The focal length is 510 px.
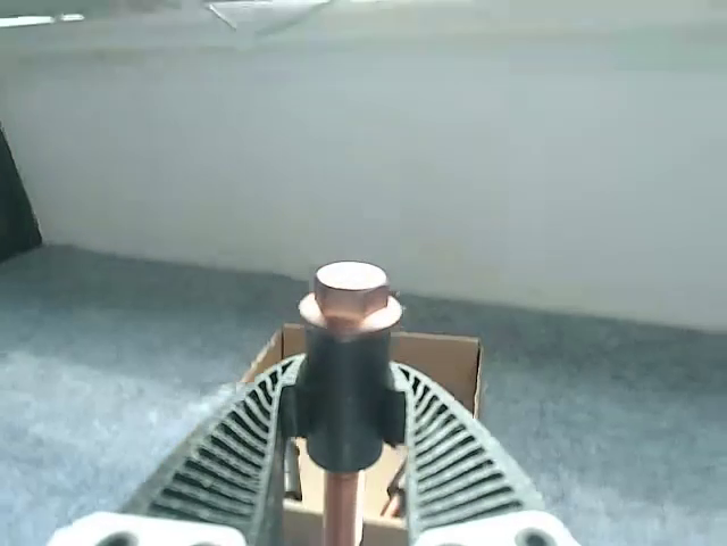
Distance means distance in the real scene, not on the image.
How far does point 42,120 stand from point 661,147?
0.675 meters

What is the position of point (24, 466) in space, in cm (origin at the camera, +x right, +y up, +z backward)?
(-24.5, -13.4, -35.5)

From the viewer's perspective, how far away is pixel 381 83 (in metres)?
0.459

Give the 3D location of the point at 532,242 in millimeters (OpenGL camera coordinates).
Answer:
(144, 29, -474)

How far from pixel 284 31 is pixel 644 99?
12.07 inches

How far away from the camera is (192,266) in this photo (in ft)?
2.097

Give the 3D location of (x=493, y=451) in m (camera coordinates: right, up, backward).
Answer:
(0.021, -0.031, -0.090)

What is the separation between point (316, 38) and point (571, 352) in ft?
1.147

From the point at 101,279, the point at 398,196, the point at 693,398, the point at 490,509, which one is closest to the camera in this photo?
the point at 490,509

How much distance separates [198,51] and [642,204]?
1.434ft

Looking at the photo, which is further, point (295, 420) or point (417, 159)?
point (417, 159)

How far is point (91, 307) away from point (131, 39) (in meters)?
0.285

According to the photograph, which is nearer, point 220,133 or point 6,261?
point 220,133

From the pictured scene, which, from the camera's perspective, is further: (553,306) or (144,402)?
(553,306)

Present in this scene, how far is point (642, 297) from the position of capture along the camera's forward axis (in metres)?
0.459

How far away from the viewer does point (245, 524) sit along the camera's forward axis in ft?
0.251

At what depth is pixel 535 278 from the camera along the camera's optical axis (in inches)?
19.19

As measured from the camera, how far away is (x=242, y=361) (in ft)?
1.480

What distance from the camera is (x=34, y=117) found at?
0.629 meters

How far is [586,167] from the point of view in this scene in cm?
42.9

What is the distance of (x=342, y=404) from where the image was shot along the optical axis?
0.107 meters

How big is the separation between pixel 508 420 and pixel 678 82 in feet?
0.912

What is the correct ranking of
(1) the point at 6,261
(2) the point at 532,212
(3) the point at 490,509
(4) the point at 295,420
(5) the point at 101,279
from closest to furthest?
(3) the point at 490,509
(4) the point at 295,420
(2) the point at 532,212
(5) the point at 101,279
(1) the point at 6,261
